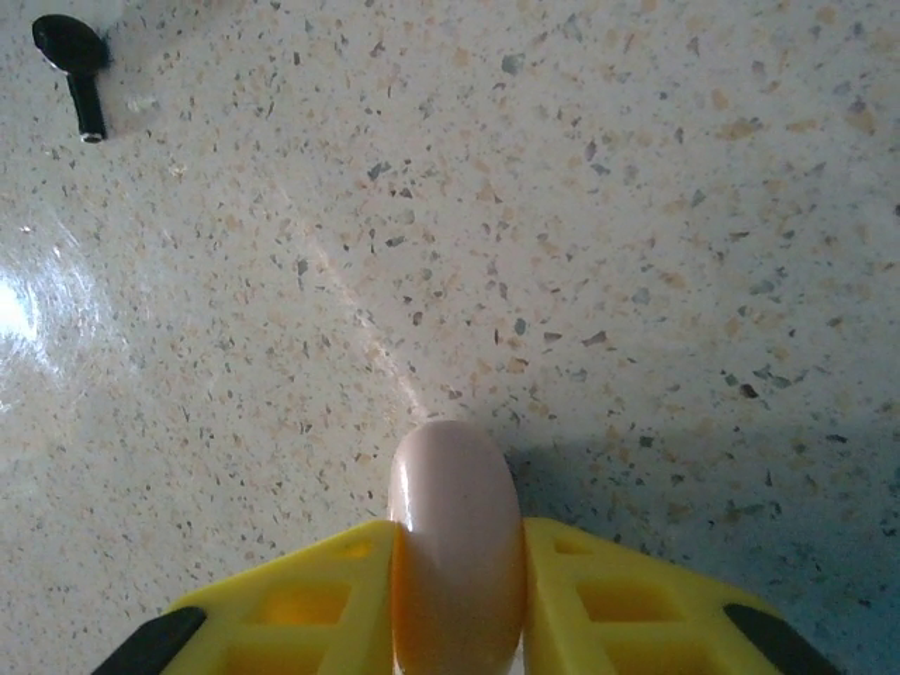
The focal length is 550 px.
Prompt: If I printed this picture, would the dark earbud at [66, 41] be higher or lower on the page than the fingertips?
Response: higher

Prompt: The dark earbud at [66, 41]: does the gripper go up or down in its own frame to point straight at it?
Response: up

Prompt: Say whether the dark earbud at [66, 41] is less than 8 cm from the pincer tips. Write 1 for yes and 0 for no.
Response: 0

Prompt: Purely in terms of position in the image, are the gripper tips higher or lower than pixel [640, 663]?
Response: higher

